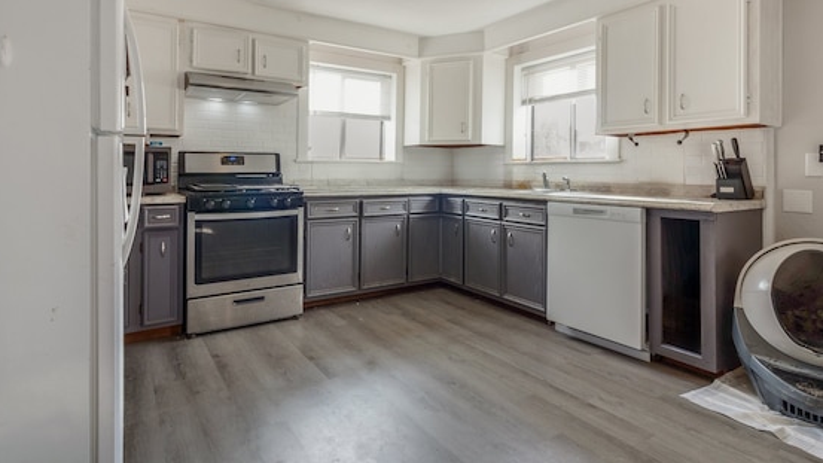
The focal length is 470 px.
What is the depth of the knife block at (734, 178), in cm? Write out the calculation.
Edge pixels: (734, 157), (734, 199)
Actual size ≈ 24.4 cm
Size in pixels = 199 - 157 = 42 px
Depth = focal length × actual size / size in pixels = 470 × 24.4 / 42 = 273.0 cm
